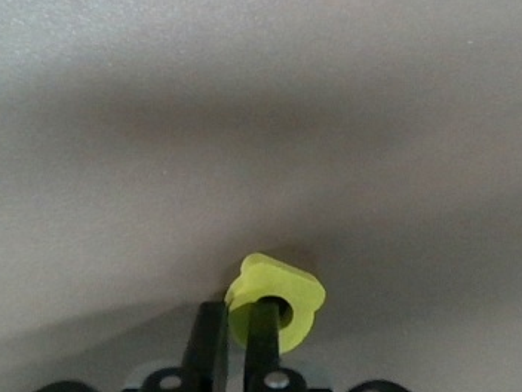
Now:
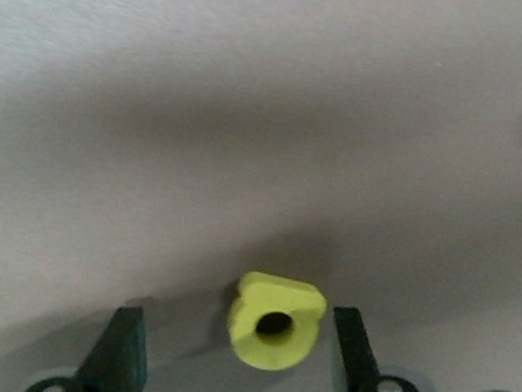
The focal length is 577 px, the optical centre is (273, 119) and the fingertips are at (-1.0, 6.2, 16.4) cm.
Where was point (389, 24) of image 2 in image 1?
[421, 1]
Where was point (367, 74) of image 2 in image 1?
[396, 52]
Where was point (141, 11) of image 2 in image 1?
out of view
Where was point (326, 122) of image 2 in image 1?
[349, 103]
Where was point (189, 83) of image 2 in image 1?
[219, 60]
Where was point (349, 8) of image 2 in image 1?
out of view
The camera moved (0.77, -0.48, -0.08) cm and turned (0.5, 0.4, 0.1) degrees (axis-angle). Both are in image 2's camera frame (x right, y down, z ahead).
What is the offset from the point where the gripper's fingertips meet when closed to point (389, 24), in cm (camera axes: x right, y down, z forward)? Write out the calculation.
In image 1: (421, 1)
Lens distortion: small
With the camera's turn undone = (421, 1) rotated by (-0.5, -0.4, -0.1) degrees = (416, 6)
Shift in x = 416 - 389 = 27 px
Pixels from centre = 416 - 273 = 143 px
Depth = (focal length * move right - pixels from centre * move ahead) / shift = (577 * 0.77 - 143 * (-0.08)) / 27 = (444.29 - (-11.44)) / 27 = 455.73 / 27 = 16.9 cm
Right of the camera = (x - centre x) * depth / focal length = (389 - 273) * 16.9 / 577 = 3.4 cm
Down from the camera = (y - centre y) * depth / focal length = (24 - 119) * 16.9 / 577 = -2.8 cm
Offset = (right, down, depth) - fingertips = (3.4, -2.8, 16.9) - (-1.0, 6.2, 16.4) = (4.4, -9.0, 0.5) cm
Is that point where the fingertips would close? no
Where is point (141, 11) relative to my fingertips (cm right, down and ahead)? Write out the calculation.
In image 1: out of view, so can't triangulate
Depth ~ 14.8 cm
Right of the camera = (x - centre x) * depth / focal length = (141 - 273) * 14.8 / 577 = -3.4 cm
Down from the camera = (y - centre y) * depth / focal length = (11 - 119) * 14.8 / 577 = -2.8 cm
Offset = (right, down, depth) - fingertips = (-3.4, -2.8, 14.8) - (-1.0, 6.2, 16.4) = (-2.4, -9.0, -1.6) cm
Is that point where the fingertips would close? no
